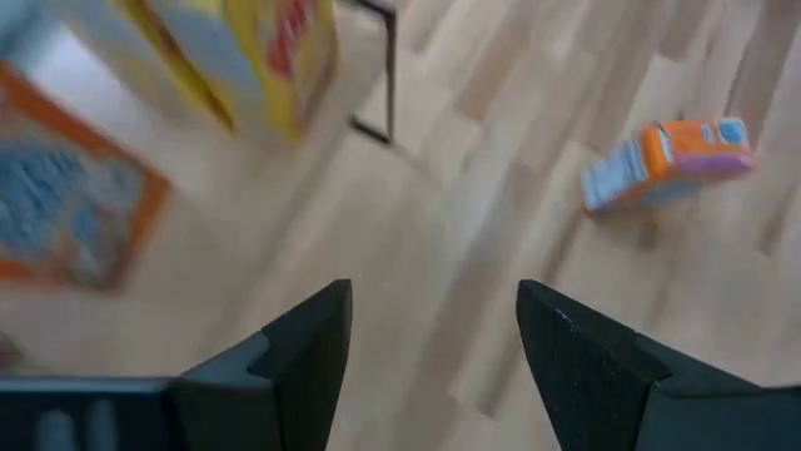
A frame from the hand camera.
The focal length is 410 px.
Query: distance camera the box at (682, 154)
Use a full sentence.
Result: From the viewpoint of this photo, the box at (682, 154) is 279 millimeters away.
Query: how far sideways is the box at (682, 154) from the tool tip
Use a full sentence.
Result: The sideways correction needed to align the end effector with the box at (682, 154) is 183 millimeters right.
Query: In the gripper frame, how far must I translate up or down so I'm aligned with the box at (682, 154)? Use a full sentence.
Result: From the hand camera's perspective, the box at (682, 154) is offset from the gripper centerline by 9 millimeters up.
